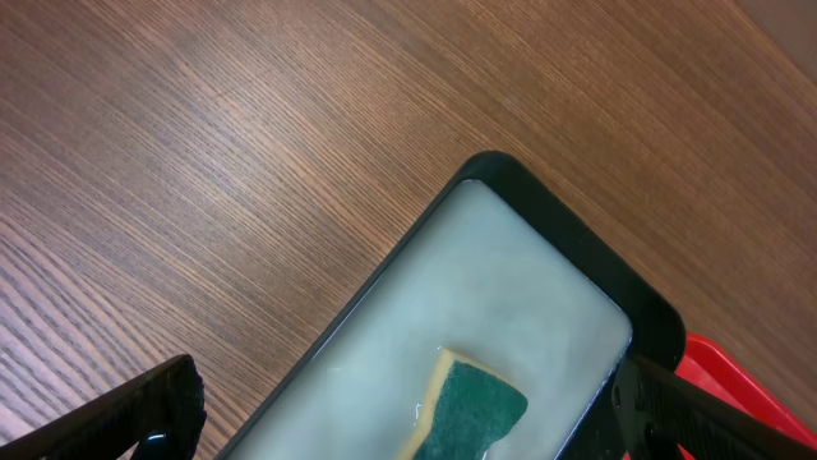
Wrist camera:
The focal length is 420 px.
- Please report the left/right offset of the green sponge from the gripper. Round it.
- Right by 4cm.
- Along the approach axis only, how far from the fingertips to the green sponge? Round it.
- 10cm.
